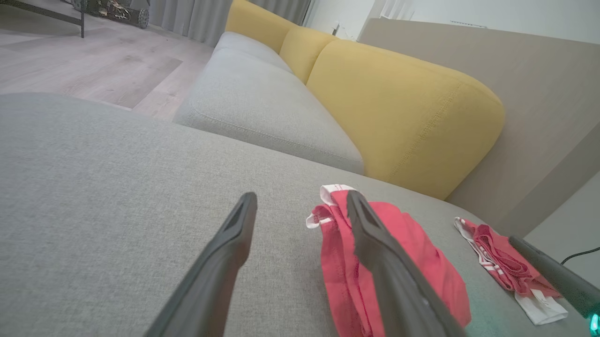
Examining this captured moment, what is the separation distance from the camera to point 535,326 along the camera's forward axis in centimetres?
30.6

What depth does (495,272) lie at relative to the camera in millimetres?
359

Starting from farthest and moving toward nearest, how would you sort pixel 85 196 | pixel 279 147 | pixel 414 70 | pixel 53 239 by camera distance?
pixel 414 70
pixel 279 147
pixel 85 196
pixel 53 239

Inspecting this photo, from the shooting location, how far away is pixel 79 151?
23.7cm

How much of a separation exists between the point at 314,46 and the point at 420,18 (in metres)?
0.737

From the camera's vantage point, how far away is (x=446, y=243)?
37.9 centimetres

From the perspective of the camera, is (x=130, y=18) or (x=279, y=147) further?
(x=130, y=18)

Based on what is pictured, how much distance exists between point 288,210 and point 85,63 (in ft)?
5.431

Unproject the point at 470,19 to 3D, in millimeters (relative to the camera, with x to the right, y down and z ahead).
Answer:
(903, -845, 1158)

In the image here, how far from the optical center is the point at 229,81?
0.733 m

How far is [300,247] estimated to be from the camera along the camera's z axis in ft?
0.799

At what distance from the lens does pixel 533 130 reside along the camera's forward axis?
64.1 centimetres

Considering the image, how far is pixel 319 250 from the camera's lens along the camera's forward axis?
251mm

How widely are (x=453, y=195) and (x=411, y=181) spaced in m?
0.230

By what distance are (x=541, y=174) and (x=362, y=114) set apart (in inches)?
22.11

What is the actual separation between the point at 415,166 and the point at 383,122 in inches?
7.20

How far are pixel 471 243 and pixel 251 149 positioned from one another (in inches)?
17.39

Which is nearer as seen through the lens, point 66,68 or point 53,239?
point 53,239

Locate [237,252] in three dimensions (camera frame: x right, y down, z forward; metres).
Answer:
(-0.021, 0.025, 0.077)

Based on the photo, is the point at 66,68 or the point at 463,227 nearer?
the point at 463,227

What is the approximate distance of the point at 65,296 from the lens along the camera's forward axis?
13.7 centimetres

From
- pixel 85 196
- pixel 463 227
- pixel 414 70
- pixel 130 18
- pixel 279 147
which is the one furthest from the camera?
pixel 130 18

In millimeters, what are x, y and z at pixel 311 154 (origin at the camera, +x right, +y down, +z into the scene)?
(32, -66, 632)
